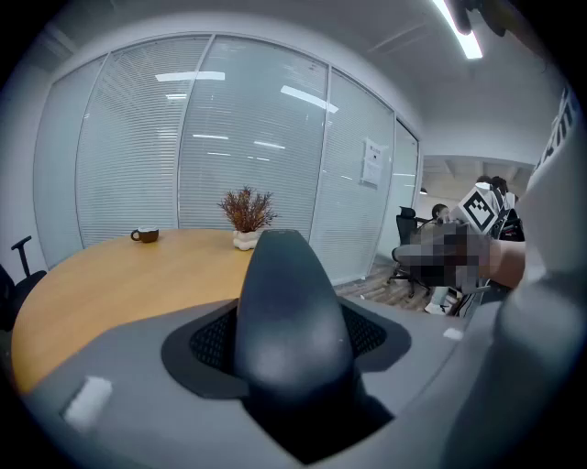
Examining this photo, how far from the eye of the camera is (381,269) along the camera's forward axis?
1.972m

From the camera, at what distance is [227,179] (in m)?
0.889

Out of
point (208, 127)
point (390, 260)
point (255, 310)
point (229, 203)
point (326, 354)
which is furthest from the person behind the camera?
point (390, 260)

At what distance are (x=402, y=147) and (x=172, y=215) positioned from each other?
274.1 centimetres

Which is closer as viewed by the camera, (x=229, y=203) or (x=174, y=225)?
(x=229, y=203)

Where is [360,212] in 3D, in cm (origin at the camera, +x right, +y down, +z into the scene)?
(75.6, -23.3, 143.1)

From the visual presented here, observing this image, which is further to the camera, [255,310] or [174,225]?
[174,225]

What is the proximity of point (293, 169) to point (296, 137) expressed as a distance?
26.1cm

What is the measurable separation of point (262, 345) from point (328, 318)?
0.143 ft

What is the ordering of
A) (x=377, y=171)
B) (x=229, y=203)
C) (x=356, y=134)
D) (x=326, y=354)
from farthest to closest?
(x=377, y=171) → (x=356, y=134) → (x=229, y=203) → (x=326, y=354)

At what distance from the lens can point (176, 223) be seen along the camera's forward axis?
31.91 inches

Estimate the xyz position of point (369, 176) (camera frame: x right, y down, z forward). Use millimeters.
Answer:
(839, -624, 1342)

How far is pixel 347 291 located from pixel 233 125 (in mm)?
1941

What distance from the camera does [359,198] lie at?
1.369m

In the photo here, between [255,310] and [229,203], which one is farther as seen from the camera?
[229,203]

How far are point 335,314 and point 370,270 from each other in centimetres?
207.9

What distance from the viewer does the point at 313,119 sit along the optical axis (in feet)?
3.188

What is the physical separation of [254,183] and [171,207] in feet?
2.056

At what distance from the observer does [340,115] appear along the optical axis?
1.041m

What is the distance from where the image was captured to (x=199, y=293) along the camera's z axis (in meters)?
0.279

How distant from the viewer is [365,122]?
1.148m

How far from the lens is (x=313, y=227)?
125.1 centimetres

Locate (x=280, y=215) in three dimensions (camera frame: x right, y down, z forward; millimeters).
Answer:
(-99, -141, 1107)
